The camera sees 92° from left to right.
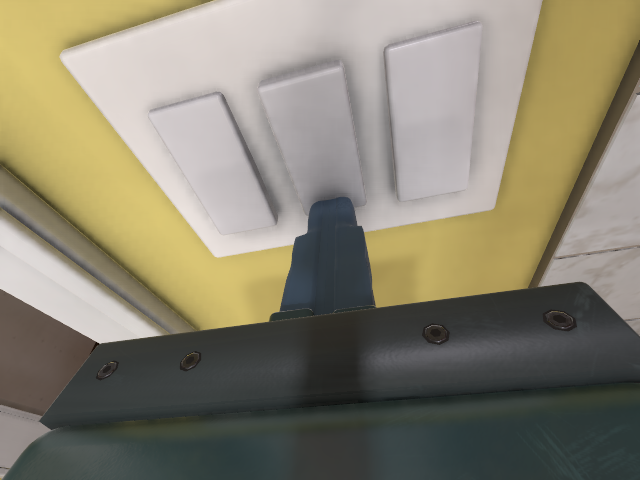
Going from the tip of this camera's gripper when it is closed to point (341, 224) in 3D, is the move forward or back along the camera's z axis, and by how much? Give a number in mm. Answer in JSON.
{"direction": "back", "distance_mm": 29}

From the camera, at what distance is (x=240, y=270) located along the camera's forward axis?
207mm

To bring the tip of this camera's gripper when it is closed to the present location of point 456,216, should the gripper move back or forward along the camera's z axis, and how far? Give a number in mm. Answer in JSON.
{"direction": "forward", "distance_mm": 20}

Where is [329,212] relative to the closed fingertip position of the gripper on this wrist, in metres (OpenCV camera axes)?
(-0.003, 0.000, -0.017)

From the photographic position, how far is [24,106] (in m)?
0.125

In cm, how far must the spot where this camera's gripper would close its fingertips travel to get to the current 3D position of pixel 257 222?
3.9

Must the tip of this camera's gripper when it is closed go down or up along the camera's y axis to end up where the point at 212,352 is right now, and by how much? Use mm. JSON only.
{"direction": "down", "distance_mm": 36}

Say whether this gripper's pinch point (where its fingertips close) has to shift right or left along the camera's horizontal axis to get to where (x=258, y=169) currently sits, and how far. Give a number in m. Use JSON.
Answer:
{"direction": "left", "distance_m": 0.035}

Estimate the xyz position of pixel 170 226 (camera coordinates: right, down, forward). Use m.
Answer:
(-0.085, -0.008, 0.176)

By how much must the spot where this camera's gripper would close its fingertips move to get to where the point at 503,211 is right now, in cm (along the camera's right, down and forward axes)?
(9.4, -0.4, 1.8)

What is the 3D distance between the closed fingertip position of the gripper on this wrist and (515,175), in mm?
92

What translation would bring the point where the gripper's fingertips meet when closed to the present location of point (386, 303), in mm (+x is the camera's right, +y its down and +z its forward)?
(45, 61, 88)

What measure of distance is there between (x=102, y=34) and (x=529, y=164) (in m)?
0.184

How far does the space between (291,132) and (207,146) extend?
3.6 cm

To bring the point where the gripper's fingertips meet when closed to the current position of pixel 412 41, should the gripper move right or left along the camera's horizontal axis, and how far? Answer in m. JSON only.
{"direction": "right", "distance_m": 0.024}

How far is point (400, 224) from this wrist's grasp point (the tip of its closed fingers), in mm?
40

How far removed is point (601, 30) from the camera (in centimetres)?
10.7

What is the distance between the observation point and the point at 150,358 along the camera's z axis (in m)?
0.069

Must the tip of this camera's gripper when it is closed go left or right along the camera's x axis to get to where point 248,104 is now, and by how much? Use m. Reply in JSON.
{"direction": "left", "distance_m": 0.035}

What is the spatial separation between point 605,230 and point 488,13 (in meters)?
0.143
